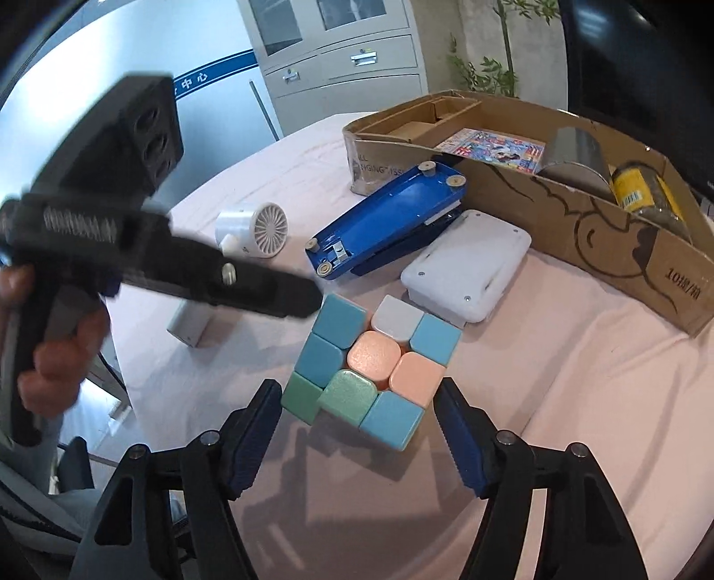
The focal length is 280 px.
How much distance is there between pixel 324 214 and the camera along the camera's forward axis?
33.4 cm

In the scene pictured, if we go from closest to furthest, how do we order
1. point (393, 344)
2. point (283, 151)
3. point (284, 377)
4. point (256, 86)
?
point (393, 344), point (284, 377), point (283, 151), point (256, 86)

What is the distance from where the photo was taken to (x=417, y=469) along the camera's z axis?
0.482 ft

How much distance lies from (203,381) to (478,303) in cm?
23.7

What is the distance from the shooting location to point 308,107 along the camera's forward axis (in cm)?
98.5

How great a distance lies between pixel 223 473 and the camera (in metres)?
0.06

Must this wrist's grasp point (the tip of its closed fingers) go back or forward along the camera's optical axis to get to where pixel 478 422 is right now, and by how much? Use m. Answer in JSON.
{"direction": "back", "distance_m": 0.047}

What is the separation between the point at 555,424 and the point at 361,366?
0.466 feet

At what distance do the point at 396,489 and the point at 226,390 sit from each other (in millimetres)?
156

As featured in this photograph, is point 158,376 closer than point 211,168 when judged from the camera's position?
Yes

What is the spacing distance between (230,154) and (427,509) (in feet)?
5.69

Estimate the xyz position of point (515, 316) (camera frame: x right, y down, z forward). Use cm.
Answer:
(12.2, 0.3, 19.2)

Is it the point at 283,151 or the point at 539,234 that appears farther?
the point at 283,151

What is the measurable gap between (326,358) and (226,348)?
16.7 cm

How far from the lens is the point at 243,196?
0.45m

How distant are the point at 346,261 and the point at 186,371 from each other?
189 mm

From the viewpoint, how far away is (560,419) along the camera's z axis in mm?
139

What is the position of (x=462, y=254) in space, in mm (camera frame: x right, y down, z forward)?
(79, -44, 198)

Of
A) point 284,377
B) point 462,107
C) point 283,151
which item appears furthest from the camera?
point 283,151

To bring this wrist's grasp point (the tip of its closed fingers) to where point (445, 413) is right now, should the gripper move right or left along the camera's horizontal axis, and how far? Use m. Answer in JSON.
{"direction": "right", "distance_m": 0.034}

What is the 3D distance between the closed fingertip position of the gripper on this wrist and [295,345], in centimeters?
10.7

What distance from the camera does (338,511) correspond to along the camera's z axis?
0.14 m

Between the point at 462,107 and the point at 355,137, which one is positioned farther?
the point at 462,107

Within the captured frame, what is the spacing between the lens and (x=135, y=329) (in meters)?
0.29

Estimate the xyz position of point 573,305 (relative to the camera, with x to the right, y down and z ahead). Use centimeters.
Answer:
(18.1, -0.6, 18.2)

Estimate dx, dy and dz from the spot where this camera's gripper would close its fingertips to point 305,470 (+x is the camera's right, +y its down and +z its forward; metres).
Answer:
(-0.037, 0.067, 0.030)

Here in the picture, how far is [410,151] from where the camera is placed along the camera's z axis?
24.5cm
